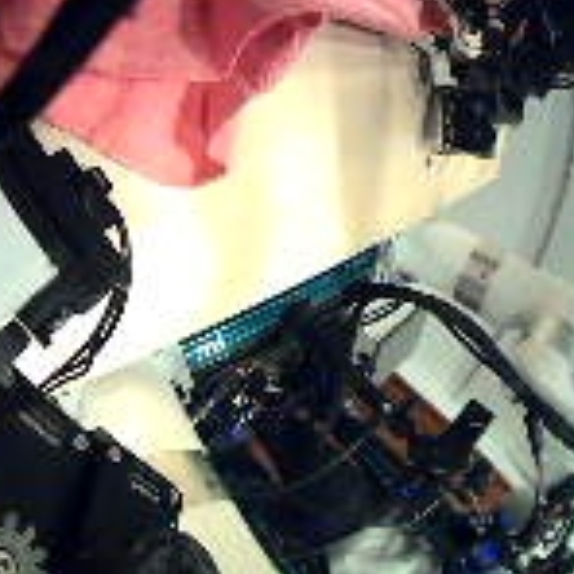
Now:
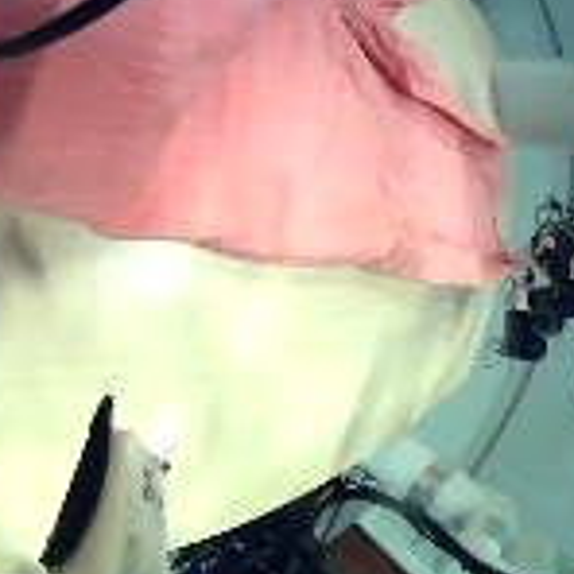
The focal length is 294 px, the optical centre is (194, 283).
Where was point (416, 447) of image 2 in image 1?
[456, 232]
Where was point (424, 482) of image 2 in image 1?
[473, 273]
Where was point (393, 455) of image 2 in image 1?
[429, 240]
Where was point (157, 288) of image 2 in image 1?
out of view
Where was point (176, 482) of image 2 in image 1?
[109, 191]
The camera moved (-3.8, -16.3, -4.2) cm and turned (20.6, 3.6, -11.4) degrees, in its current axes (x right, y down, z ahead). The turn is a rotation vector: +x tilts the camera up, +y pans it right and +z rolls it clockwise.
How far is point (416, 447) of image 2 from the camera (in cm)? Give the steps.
In image 1: (456, 232)
Lens distortion: too large to triangulate
Estimated depth: about 37.4 cm
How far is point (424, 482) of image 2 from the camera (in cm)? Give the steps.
In image 1: (473, 273)
Lens distortion: too large to triangulate
Estimated depth: about 32.0 cm
